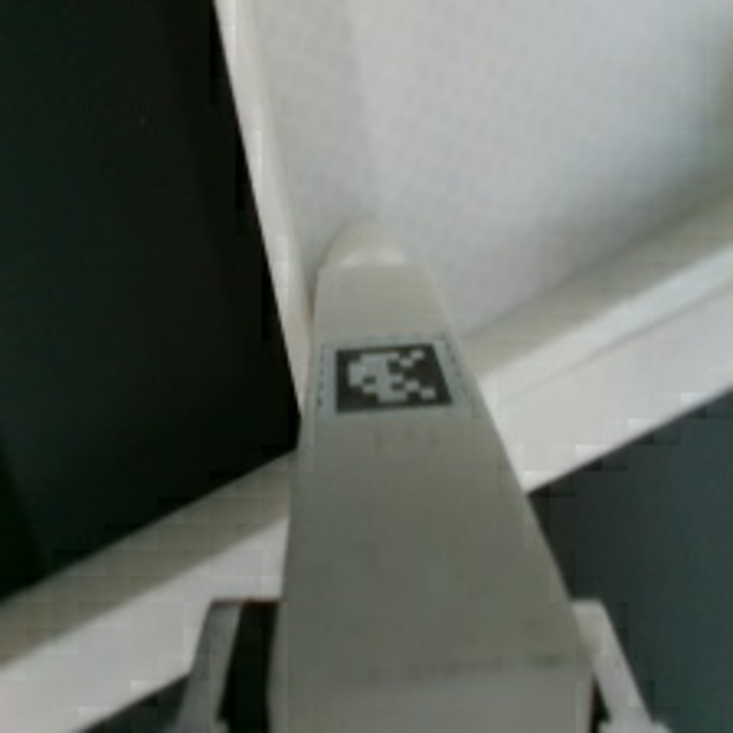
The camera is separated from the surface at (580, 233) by 7.4 inches.
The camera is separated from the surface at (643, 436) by 8.2 inches.
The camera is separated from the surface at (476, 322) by 7.5 inches.
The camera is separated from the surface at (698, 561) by 8.7 inches.
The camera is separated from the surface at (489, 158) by 7.1 inches.
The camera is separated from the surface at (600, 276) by 7.3 inches.
